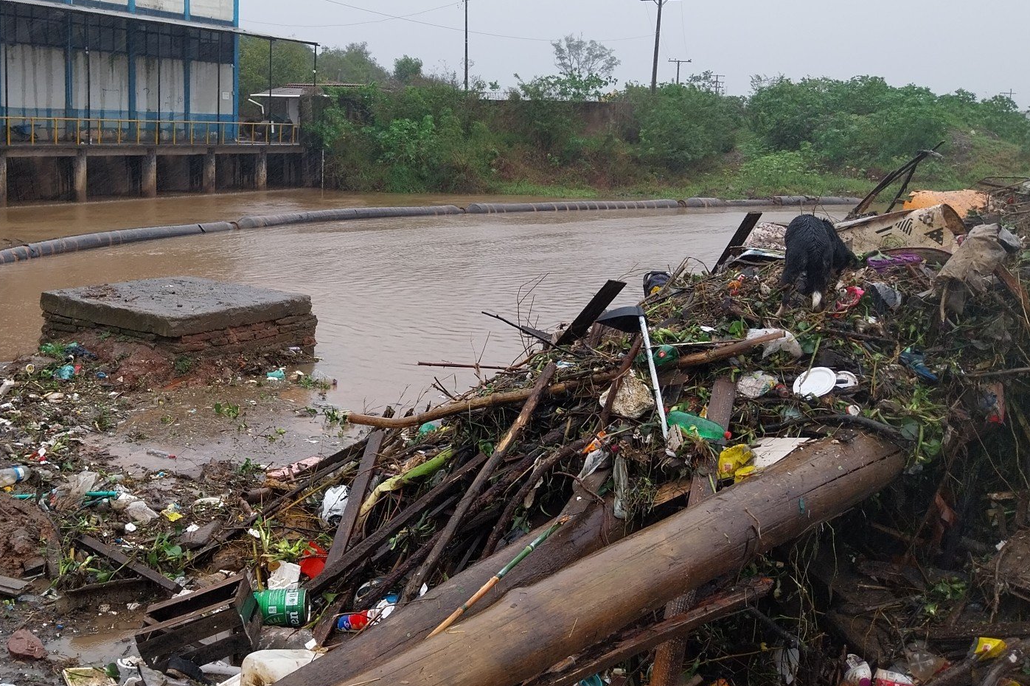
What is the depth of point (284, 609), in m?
4.637
